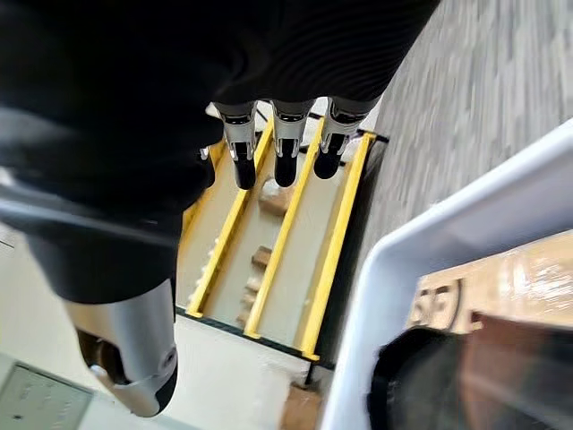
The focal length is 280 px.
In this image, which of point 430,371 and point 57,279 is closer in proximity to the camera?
point 57,279

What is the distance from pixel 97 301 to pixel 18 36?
0.164ft

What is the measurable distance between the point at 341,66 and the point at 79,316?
0.088m

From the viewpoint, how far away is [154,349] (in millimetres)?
77

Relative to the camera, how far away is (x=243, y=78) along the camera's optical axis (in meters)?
0.063

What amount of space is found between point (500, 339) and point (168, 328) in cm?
19.0

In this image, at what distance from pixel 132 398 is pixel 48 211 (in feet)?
0.191

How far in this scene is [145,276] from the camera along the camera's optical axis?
0.215 ft

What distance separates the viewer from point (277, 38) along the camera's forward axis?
0.060 m

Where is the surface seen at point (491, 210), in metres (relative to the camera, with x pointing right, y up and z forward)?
(0.162, 0.013, 0.209)

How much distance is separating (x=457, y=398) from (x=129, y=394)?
0.208m

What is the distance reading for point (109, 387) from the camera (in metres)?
0.076

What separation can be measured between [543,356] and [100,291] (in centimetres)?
20.2

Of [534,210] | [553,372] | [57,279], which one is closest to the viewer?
[57,279]

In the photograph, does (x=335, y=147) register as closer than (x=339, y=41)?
No

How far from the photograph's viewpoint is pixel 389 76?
0.083m

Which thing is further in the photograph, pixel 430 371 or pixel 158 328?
pixel 430 371

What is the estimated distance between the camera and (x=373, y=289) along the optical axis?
316 mm

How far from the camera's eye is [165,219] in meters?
0.061

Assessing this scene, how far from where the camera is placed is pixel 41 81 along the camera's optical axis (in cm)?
4.2

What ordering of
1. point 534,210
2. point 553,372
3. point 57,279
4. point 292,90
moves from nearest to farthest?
point 57,279 → point 292,90 → point 553,372 → point 534,210

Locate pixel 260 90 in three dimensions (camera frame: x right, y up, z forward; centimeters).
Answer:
(-0.4, 3.9, 8.0)

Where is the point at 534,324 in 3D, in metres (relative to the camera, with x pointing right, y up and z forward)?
(0.142, -0.052, 0.152)
